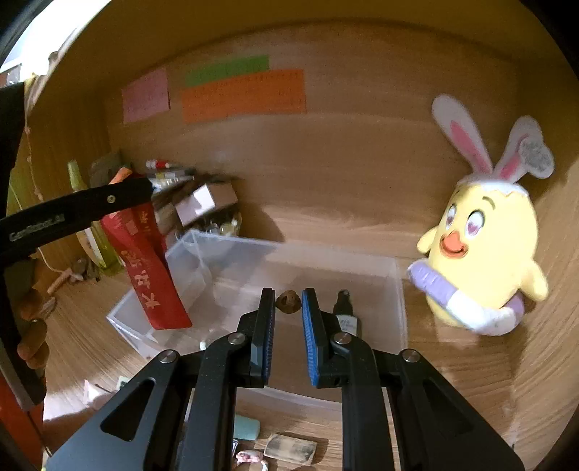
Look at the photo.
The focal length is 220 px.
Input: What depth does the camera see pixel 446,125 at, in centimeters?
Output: Maybe 19.6 cm.
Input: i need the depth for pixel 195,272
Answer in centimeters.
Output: It's about 29.3 cm away.
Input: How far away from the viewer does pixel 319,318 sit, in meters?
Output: That's 0.093 m.
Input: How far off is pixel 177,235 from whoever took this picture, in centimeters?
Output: Pixel 177,235 sits about 32.7 cm away.
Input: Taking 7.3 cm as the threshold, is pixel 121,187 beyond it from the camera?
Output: yep
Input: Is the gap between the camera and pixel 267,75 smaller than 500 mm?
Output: yep
